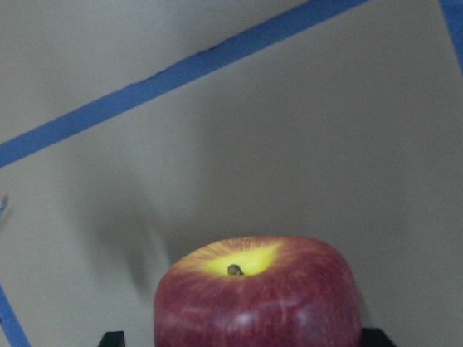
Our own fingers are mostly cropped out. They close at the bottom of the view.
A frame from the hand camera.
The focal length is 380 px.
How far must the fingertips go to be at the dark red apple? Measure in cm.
about 4.9 cm
